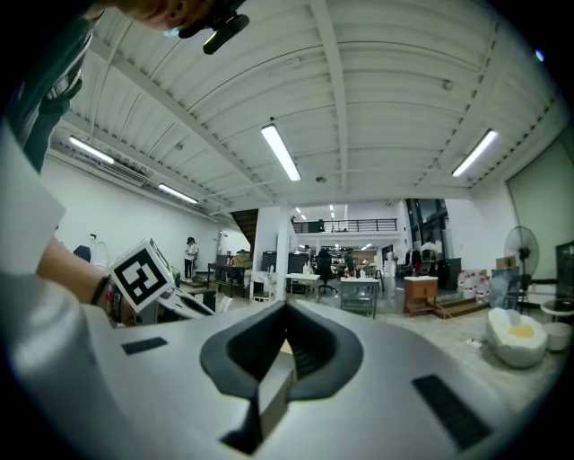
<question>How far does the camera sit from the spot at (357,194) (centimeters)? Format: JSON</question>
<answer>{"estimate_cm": 306.4}</answer>
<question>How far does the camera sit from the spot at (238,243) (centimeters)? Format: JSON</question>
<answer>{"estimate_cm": 510.8}</answer>
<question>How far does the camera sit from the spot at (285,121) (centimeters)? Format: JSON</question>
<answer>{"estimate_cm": 156.7}</answer>
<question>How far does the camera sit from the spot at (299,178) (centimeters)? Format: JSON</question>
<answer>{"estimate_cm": 237.7}</answer>
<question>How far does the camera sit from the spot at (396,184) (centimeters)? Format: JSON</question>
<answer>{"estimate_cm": 266.9}</answer>
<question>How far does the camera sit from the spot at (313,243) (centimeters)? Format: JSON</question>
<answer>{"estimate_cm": 556.7}</answer>
